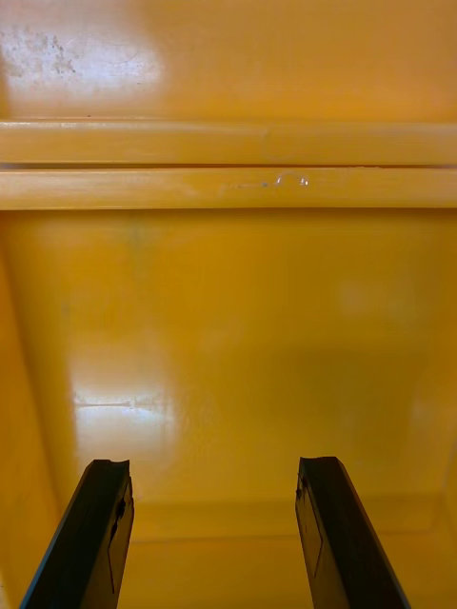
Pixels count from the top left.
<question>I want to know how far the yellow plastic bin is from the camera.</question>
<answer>Approximately 21.3 centimetres.</answer>
